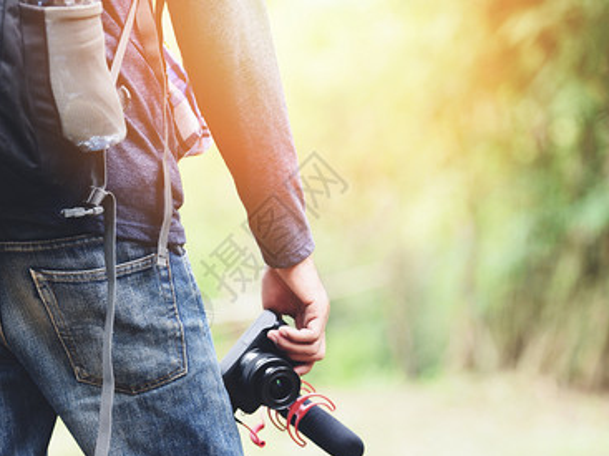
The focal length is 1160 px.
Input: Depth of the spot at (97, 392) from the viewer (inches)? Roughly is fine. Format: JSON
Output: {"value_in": 47}
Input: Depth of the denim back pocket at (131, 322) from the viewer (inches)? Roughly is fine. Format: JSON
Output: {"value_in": 46}
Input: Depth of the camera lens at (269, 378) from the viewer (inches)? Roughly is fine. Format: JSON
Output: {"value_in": 51}
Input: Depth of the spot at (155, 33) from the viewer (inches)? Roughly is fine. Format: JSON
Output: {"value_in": 47}
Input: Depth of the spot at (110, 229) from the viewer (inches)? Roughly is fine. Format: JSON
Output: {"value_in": 45}
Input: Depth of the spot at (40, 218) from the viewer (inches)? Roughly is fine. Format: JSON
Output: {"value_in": 45}
